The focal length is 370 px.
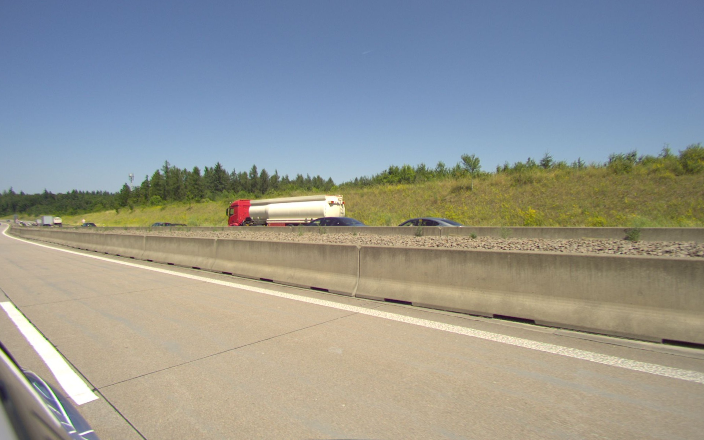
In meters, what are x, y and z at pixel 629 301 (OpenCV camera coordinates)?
(3.64, 1.04, 4.71)

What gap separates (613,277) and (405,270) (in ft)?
10.1

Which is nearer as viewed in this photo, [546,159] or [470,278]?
[470,278]

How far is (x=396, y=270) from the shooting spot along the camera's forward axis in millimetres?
6864

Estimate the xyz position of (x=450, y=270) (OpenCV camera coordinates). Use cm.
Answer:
(177, 86, 622)

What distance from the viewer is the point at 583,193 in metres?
27.8

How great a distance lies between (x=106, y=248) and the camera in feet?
63.2

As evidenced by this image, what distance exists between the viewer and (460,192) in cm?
3515

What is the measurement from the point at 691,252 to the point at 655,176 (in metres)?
26.9

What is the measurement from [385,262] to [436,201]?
29.7 metres

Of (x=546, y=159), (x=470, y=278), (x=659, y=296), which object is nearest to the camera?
(x=659, y=296)

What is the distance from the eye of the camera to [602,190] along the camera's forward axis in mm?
26930

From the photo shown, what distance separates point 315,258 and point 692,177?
2902cm

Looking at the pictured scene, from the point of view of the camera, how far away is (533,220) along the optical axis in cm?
2704

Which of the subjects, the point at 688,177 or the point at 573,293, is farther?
the point at 688,177

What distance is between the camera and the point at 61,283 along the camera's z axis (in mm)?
9660

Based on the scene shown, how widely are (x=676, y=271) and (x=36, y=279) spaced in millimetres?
14185

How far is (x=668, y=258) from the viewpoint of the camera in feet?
14.9

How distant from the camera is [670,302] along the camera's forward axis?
4.46m

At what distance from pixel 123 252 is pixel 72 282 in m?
8.26

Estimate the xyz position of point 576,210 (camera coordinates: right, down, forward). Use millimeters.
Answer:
(16600, -576, 26362)

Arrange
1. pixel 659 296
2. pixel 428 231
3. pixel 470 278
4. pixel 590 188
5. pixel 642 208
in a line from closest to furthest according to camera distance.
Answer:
pixel 659 296, pixel 470 278, pixel 428 231, pixel 642 208, pixel 590 188

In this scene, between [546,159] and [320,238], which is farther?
[546,159]
